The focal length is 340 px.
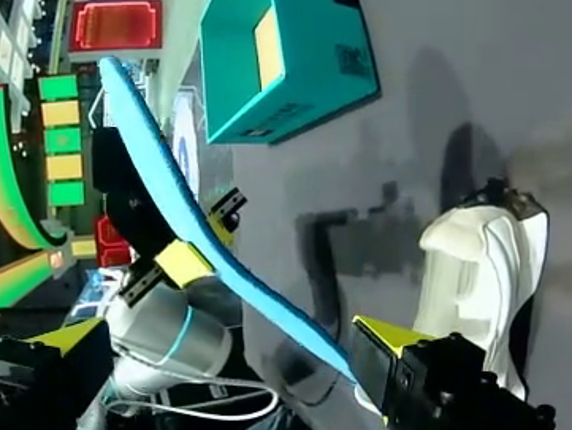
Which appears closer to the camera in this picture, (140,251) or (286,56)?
(140,251)

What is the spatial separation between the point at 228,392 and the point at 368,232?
1.870 metres

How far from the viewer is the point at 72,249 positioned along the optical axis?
7103 millimetres

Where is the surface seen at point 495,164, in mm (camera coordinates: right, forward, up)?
(204, 276, 45)

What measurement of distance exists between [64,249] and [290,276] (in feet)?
27.580

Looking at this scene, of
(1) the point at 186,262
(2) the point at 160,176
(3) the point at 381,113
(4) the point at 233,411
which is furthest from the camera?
(4) the point at 233,411

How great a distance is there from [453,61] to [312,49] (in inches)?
6.49

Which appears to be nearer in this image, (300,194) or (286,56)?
(286,56)

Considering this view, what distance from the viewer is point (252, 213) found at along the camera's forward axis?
0.865 meters

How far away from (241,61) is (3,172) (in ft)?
24.530

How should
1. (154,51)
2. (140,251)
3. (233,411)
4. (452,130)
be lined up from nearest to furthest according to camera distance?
(140,251) < (452,130) < (233,411) < (154,51)

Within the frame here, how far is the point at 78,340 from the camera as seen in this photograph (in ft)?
0.254

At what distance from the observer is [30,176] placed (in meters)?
6.076

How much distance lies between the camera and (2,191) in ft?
17.824

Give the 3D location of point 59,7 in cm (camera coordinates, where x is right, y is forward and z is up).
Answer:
(-528.6, 561.5, 511.6)

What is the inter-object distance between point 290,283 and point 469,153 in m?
0.475

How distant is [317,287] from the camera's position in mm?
598

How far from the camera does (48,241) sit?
21.616ft

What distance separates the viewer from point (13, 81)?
18.208 ft

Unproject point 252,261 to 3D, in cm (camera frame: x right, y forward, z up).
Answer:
(-8.8, 89.5, -12.3)

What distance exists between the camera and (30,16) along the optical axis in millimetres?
5429

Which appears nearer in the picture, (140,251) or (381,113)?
(140,251)

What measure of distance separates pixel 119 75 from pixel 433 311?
29.5 cm
